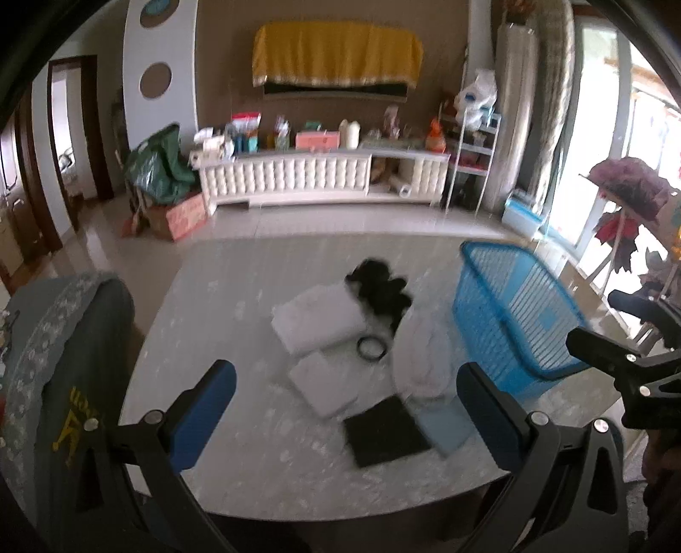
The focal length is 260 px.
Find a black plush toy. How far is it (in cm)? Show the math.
Location: (384, 294)
Opposite edges: (358, 265), (405, 312)
Span in the image = √((405 - 358)² + (312 - 265)²) = 66 px
Physical span ≈ 11.4 cm
Depth = focal length · physical span / span in the image = 260 · 11.4 / 66 = 44.9 cm
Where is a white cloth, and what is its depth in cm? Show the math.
Location: (324, 315)
Opposite edges: (275, 331), (359, 303)
Span in the image = √((359 - 275)² + (331 - 303)²) = 89 px
Physical span ≈ 13.0 cm
Depth = focal length · physical span / span in the image = 260 · 13.0 / 89 = 38.0 cm
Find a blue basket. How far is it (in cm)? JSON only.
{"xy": [507, 338], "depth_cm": 24.7}
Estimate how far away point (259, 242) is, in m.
0.594
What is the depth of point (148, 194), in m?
1.113
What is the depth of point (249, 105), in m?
1.397
